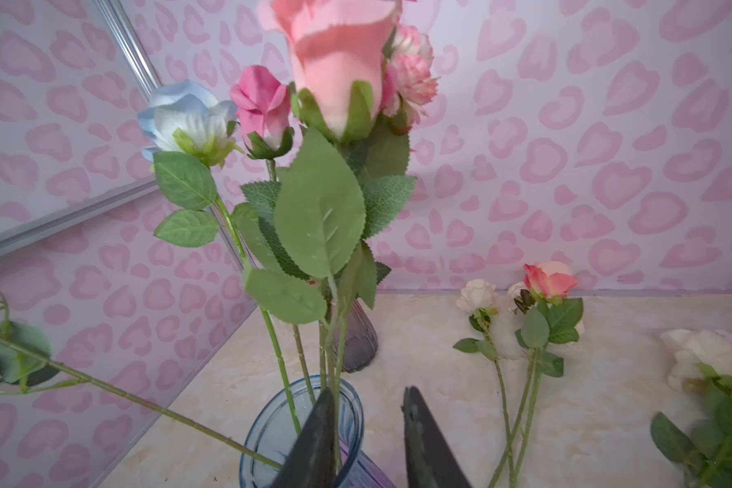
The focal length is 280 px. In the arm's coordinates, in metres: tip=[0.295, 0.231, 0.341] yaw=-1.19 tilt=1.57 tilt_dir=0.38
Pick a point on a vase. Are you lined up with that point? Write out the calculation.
Vase: at (272, 434)
Where the gripper would land, going straight down: below the picture
Error right in the picture ≈ -0.120 m
Error up in the picture ≈ 0.084 m
Picture right, in the arm's axes = (cos(yaw), sin(yaw)) = (cos(-1.19), sin(-1.19)) = (0.372, -0.928)
Picture up, in the arm's axes = (-sin(yaw), cos(yaw)) = (0.928, 0.372)
Move = error right × picture right + error up × picture up = -0.120 × (0.372, -0.928) + 0.084 × (0.928, 0.372) = (0.033, 0.143) m
Goal = tip + move = (0.295, 0.231) + (0.033, 0.143) = (0.328, 0.374) m
Distance to move = √(0.033² + 0.143²) = 0.147 m
Lined up (within 0.02 m)? 0.147 ≥ 0.02, so no
